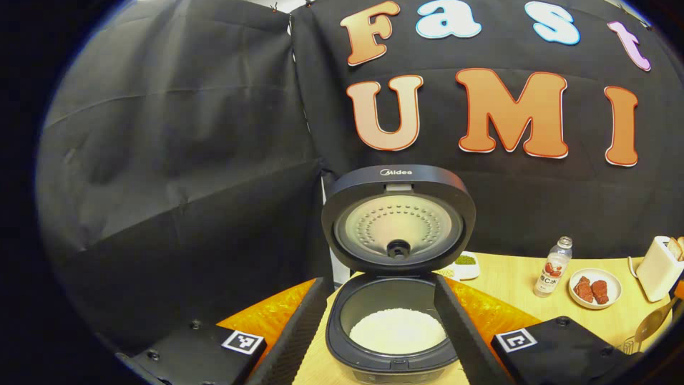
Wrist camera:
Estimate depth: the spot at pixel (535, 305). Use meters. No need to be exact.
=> 0.35 m
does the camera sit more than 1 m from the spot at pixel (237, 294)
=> no
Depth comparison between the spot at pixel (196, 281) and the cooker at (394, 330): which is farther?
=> the spot at pixel (196, 281)
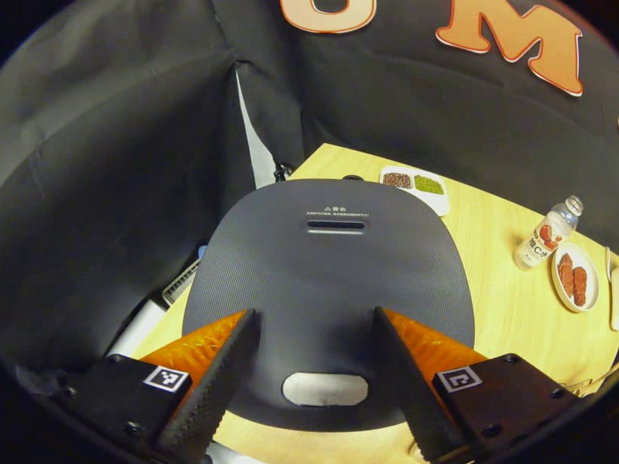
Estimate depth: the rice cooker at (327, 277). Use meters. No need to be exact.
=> 0.17 m
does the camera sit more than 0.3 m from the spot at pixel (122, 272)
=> yes
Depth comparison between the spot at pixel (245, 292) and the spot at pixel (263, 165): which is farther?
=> the spot at pixel (263, 165)
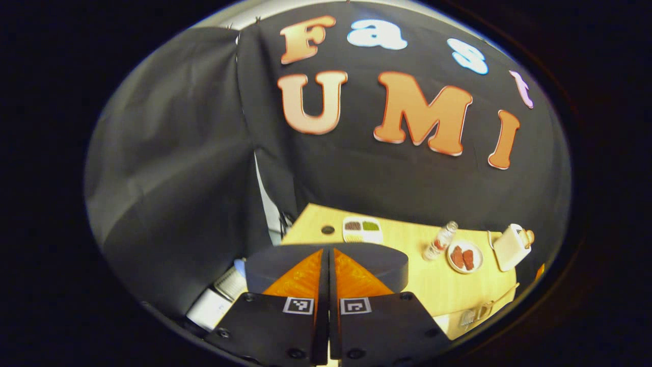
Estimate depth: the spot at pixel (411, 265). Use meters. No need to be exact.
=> 0.45 m
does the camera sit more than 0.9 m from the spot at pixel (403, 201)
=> no
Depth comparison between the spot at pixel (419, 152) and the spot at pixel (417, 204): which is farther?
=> the spot at pixel (417, 204)
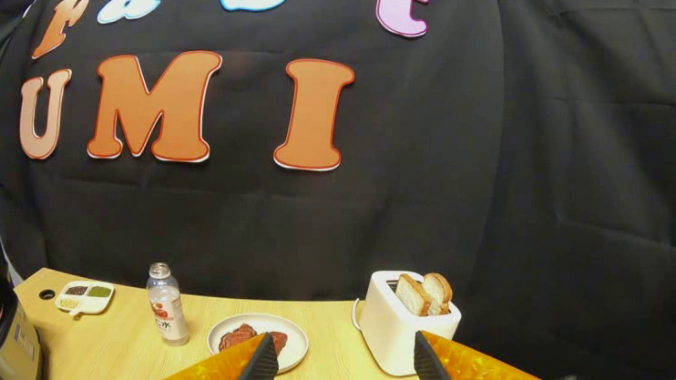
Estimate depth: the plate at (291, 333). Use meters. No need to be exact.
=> 0.54 m
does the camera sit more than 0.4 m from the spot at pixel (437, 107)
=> yes
